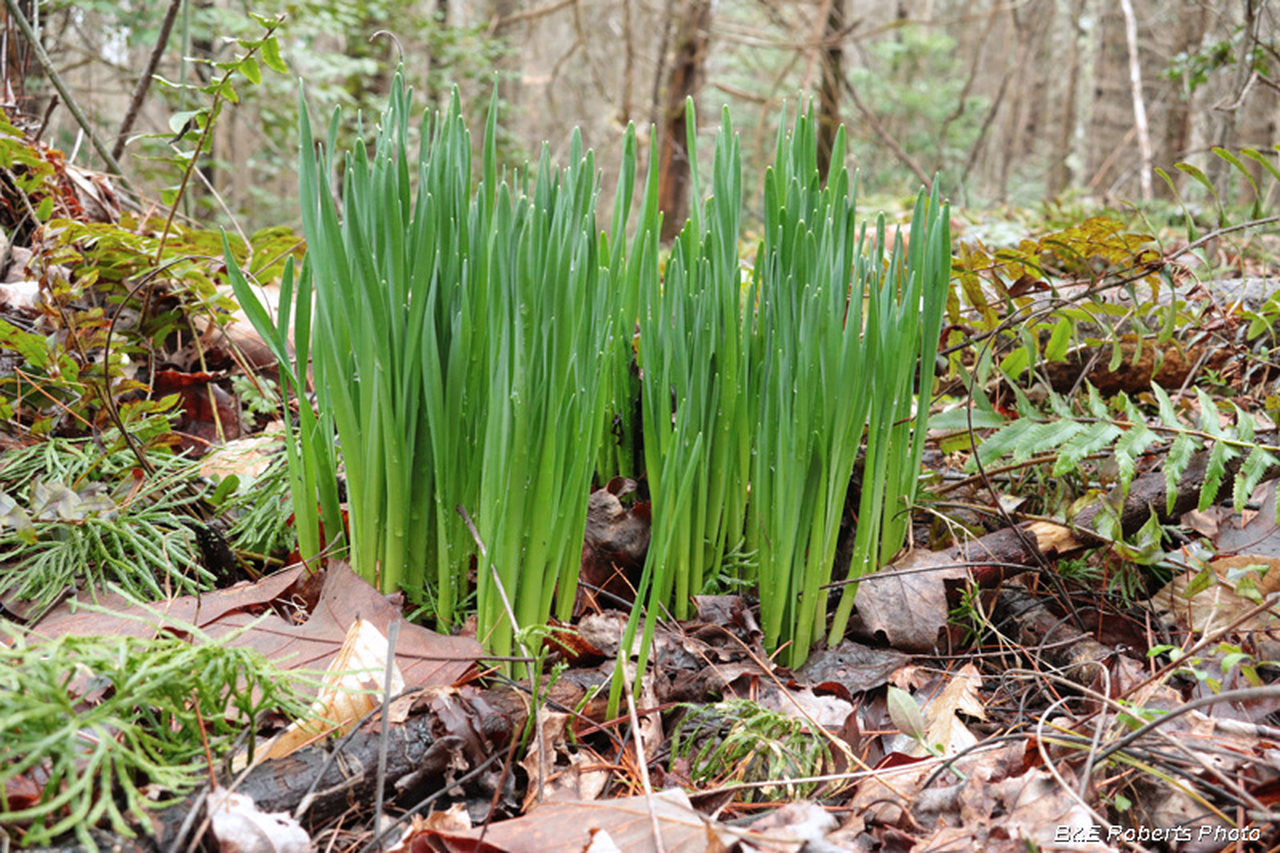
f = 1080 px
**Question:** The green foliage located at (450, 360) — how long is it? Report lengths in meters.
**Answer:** 0.222

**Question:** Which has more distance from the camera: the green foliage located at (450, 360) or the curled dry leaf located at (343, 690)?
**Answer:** green foliage

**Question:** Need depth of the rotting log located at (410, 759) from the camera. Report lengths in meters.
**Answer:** 0.352

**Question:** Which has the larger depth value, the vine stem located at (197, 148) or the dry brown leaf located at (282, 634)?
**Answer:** vine stem

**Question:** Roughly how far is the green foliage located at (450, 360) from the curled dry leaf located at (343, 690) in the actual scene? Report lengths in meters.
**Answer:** 0.132

